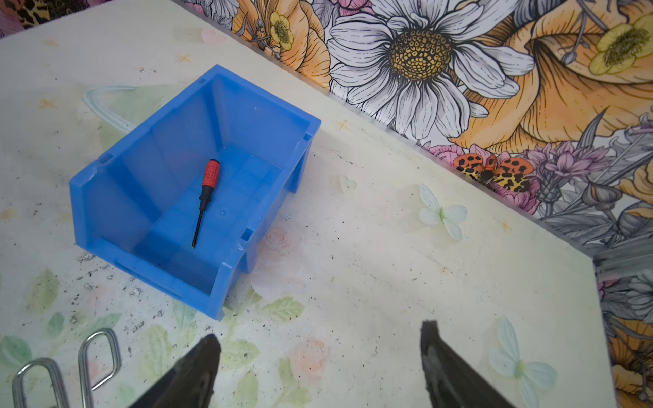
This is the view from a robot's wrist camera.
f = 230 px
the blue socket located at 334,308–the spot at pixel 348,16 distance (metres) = not in this picture
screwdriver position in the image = 206,192
